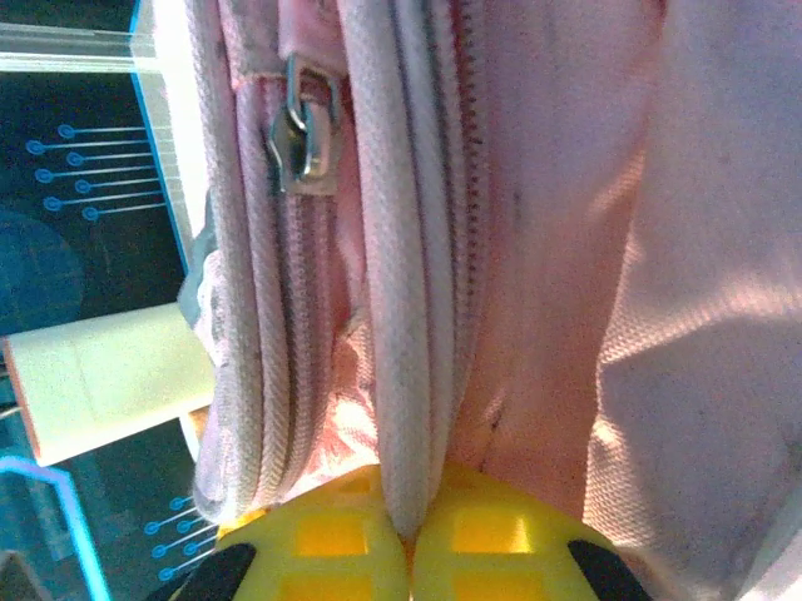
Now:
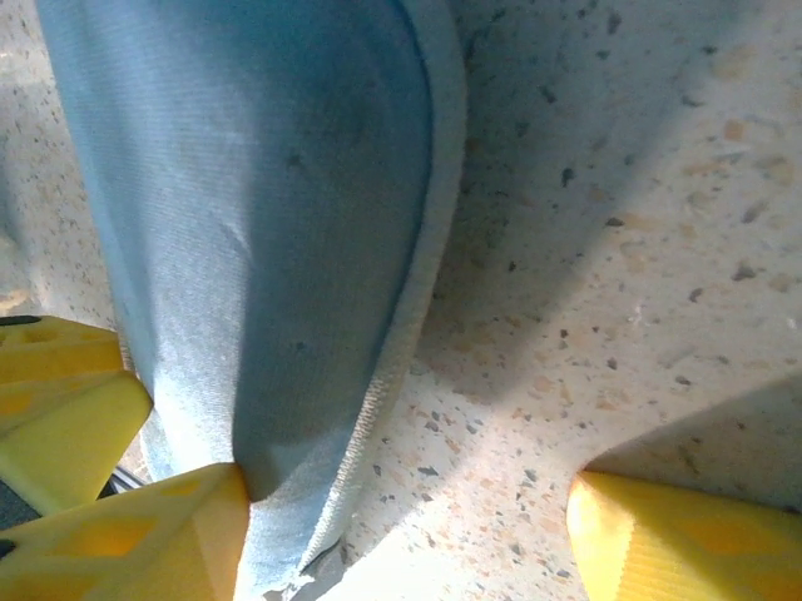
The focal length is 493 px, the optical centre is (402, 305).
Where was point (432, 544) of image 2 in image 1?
out of view
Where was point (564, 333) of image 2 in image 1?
out of view
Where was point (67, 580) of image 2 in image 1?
on the gripper
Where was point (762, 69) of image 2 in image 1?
out of view
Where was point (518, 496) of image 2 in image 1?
out of view
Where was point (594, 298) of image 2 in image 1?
out of view
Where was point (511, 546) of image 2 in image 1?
out of view
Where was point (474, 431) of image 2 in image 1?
out of view
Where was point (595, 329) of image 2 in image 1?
out of view
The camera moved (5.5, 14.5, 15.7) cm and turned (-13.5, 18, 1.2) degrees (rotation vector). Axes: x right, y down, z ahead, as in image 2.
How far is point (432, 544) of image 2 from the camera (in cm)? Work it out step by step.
Same point in image 1: out of view, so can't triangulate
Estimated depth ~ 12.2 cm
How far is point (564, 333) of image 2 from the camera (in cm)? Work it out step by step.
Same point in image 1: out of view, so can't triangulate
Estimated depth ~ 7.5 cm
